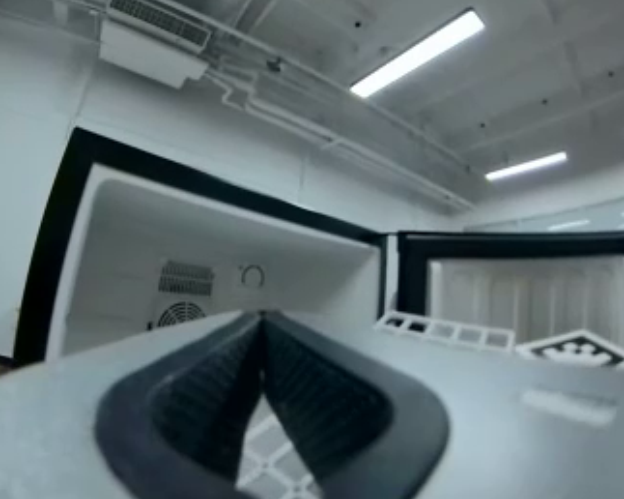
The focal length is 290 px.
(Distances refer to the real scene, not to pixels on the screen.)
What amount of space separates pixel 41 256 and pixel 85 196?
5.2 cm

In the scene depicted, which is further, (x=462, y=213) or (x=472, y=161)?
(x=462, y=213)

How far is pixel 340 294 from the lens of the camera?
1.509ft

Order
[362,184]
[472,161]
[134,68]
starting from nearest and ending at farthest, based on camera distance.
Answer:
[134,68] → [362,184] → [472,161]

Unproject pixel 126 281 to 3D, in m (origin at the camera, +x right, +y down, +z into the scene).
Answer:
(-0.248, 0.055, 0.355)

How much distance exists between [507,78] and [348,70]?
2009mm

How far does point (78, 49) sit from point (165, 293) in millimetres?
2958

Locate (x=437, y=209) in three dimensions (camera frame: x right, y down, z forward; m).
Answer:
(2.362, -0.662, 5.452)

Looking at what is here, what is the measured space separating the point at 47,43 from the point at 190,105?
157.4 cm

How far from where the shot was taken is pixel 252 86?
2.409 metres

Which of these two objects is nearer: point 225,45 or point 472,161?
point 225,45

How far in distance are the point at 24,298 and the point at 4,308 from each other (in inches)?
106.14

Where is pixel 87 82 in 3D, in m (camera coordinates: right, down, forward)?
(-1.997, -1.437, 1.817)

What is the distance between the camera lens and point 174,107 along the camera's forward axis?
2.382 m

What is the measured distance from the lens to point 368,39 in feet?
8.324

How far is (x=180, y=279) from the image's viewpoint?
1.374 feet

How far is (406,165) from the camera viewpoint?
4269 mm

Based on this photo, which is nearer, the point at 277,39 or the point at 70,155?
the point at 70,155

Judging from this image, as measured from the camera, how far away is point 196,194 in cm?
23.0

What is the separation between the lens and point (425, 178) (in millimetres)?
4232

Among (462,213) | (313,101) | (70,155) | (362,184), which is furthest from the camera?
(462,213)

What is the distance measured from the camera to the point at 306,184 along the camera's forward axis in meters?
3.456

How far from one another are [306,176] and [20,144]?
300.9cm
